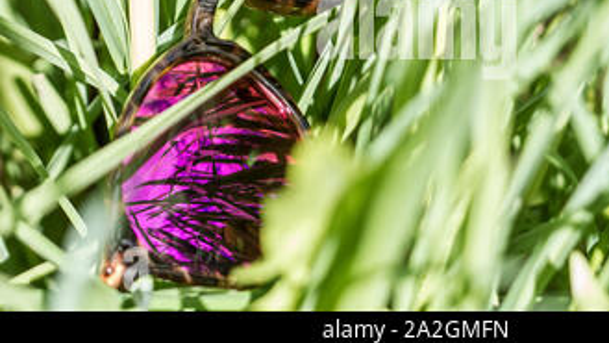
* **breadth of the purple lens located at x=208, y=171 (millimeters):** 54
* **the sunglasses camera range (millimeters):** 359
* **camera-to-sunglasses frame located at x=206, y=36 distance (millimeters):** 346
